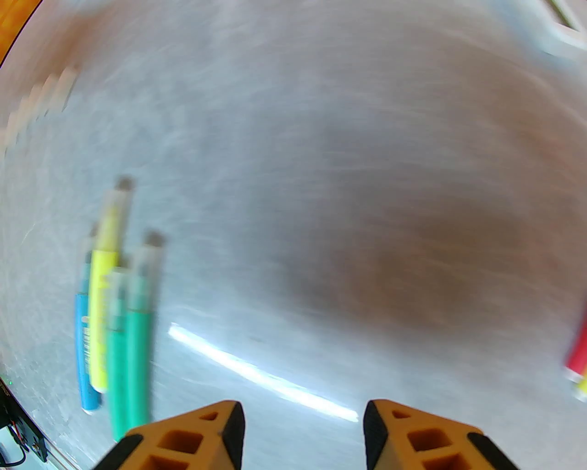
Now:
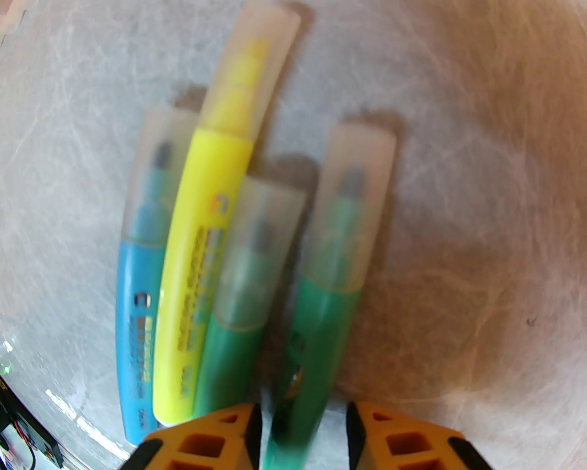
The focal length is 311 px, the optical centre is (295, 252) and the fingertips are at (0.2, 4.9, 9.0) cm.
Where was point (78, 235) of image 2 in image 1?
[58, 288]
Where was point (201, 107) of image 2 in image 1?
[96, 238]
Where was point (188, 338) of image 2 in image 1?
[101, 338]
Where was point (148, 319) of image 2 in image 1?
[86, 328]
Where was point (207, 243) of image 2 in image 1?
[103, 295]
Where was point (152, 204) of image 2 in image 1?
[86, 278]
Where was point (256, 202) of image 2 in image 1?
[117, 278]
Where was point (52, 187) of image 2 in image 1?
[45, 263]
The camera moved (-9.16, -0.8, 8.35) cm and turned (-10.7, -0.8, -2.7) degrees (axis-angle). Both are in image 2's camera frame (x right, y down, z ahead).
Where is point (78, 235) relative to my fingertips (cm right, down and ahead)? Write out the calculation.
Match in image 1: (58, 288)
Lens distortion: too large to triangulate
Depth by eye ≈ 9.2 cm
Right of the camera ≈ -8.1 cm
Down from the camera ≈ -0.6 cm
Offset = (right, down, depth) − fingertips = (-8.1, -0.6, 9.2) − (0.2, 4.9, 9.0) = (-8.3, -5.5, 0.2) cm
Between the fingers? no
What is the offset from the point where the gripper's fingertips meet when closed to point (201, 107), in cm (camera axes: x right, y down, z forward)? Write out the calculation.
Match in image 1: (96, 238)
Lens distortion: too large to triangulate
Depth by eye ≈ 7.4 cm
Right of the camera ≈ -2.6 cm
Down from the camera ≈ -4.0 cm
Offset = (right, down, depth) − fingertips = (-2.6, -4.0, 7.4) − (0.2, 4.9, 9.0) = (-2.8, -8.9, -1.6) cm
Between the fingers? no
